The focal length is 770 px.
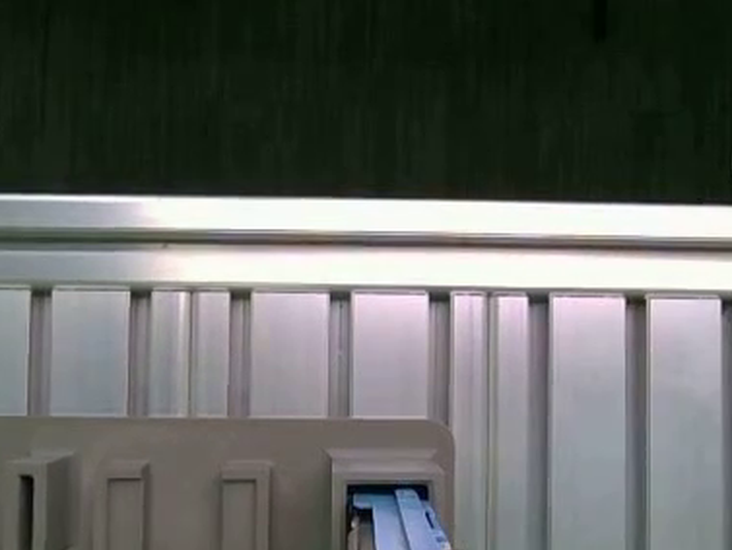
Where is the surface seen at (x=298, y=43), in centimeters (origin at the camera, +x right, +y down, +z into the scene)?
(-10.2, -34.3, 117.1)

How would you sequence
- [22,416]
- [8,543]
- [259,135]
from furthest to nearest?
[259,135] > [22,416] > [8,543]

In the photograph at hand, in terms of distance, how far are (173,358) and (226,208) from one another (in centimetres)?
6.3

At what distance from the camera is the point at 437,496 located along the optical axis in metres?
0.260

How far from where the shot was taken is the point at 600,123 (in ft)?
3.844

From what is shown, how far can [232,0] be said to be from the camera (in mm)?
1176

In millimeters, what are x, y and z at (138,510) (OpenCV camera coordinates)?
(-86, 88, 282)

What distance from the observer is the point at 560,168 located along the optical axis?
1.160 meters

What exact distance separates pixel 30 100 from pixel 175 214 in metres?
0.969

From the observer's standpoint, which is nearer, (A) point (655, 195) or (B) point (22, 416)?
(B) point (22, 416)

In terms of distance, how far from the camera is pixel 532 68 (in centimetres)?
117.9

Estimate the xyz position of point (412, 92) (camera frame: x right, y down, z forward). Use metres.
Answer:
(0.069, -0.270, 1.167)

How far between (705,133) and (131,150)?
0.861 meters

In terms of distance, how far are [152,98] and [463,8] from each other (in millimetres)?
484

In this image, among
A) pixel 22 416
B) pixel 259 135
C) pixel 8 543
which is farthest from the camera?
pixel 259 135

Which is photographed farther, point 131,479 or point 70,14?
point 70,14

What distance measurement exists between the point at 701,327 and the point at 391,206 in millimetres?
136

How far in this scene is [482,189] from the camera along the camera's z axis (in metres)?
1.152

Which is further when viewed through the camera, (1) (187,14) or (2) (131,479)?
(1) (187,14)

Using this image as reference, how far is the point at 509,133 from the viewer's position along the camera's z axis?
116.4 cm

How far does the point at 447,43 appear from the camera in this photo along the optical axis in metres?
1.179

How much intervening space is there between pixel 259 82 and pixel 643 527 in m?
0.980

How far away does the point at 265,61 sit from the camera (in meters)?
1.166
